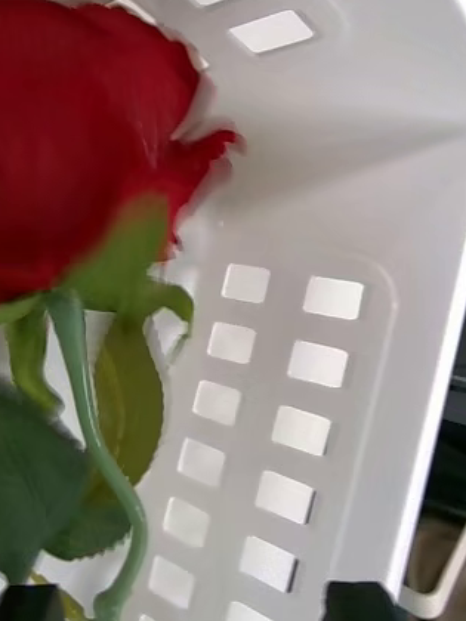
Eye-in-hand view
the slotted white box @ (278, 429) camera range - 8.7 inches
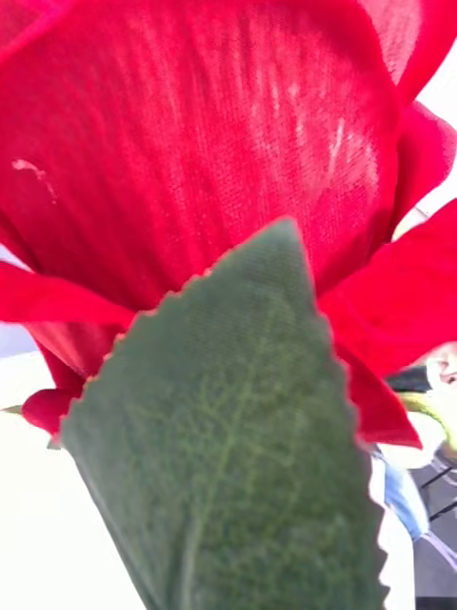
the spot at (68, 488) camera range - 17.5 inches
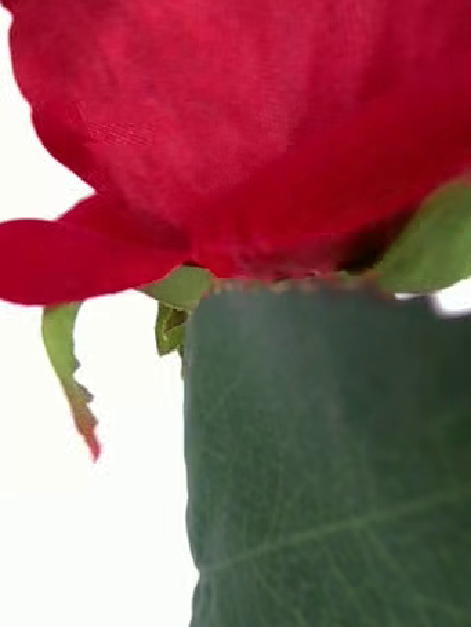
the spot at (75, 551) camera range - 12.0 inches
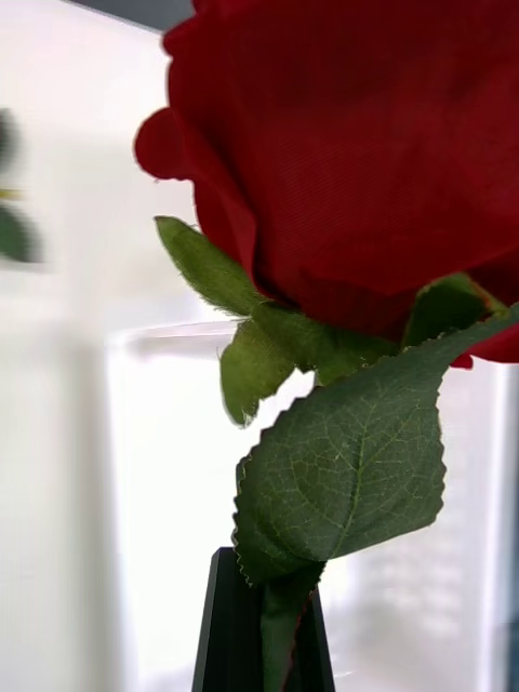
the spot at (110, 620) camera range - 11.9 inches
